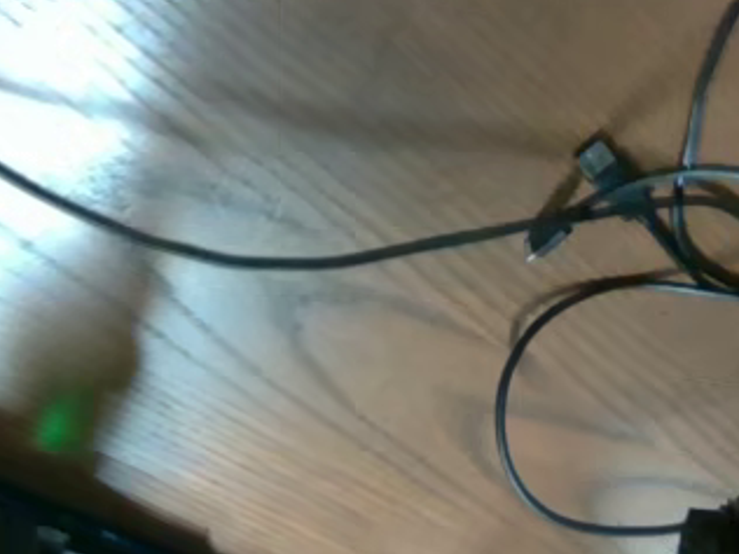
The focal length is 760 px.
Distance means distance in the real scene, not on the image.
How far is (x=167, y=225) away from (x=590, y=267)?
0.590 feet

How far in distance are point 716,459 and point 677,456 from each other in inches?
0.93

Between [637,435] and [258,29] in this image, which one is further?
[637,435]

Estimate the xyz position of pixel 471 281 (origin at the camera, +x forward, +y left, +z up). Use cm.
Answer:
(33.0, -4.4, -0.2)

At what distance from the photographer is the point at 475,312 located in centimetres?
34.0

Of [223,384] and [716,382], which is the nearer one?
[223,384]

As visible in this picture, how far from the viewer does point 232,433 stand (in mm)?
369

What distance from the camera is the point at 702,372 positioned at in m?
0.37

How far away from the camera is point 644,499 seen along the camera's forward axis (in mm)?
426

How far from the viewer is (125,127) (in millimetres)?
277

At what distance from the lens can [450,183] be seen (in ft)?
0.99

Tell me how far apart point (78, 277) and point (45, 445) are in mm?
103

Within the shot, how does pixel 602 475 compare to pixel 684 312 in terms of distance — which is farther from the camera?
pixel 602 475

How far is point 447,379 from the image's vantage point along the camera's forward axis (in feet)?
1.19

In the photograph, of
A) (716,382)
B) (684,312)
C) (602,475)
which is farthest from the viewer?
(602,475)

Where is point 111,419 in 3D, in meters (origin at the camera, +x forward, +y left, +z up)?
(0.358, 0.122, -0.067)

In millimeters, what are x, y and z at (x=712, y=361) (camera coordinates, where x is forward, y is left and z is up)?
(370, -166, -41)

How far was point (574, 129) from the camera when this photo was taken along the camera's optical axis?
0.963ft

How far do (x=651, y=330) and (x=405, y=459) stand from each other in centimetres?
13.6

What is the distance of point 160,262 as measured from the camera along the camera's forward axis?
0.31 meters

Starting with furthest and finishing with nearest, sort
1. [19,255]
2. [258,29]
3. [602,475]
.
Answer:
[602,475]
[19,255]
[258,29]

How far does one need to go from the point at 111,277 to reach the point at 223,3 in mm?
123

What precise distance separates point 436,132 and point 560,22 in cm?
5.9
